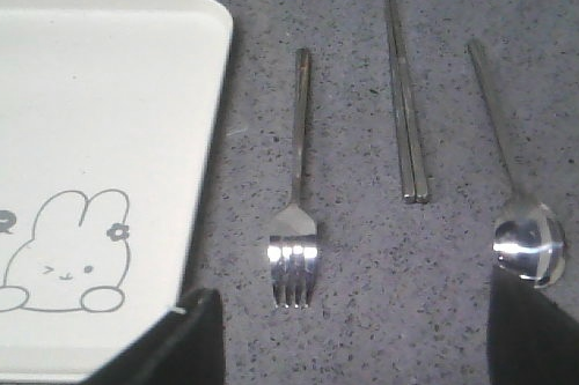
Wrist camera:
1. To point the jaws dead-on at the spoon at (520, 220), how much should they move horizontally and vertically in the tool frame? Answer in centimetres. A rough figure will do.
Right by 9 cm, down by 6 cm
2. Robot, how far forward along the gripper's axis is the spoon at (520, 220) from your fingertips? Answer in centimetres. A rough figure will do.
Roughly 18 cm
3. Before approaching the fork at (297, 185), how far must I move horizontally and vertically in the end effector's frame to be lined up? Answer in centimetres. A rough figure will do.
Left by 3 cm, down by 5 cm
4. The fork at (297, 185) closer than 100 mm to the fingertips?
No
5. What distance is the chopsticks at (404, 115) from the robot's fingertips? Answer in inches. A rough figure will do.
Roughly 10 in
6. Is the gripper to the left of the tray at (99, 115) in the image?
No
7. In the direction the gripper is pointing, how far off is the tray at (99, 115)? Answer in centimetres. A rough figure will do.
Roughly 24 cm
